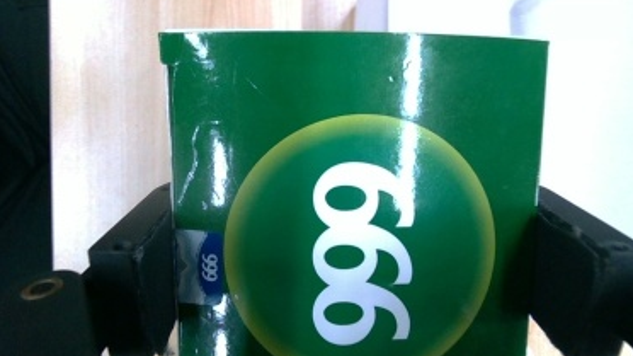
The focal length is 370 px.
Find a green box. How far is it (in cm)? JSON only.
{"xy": [358, 138], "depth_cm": 7.4}
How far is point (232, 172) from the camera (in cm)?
7.4
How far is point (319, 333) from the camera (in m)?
0.079
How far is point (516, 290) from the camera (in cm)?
8.0
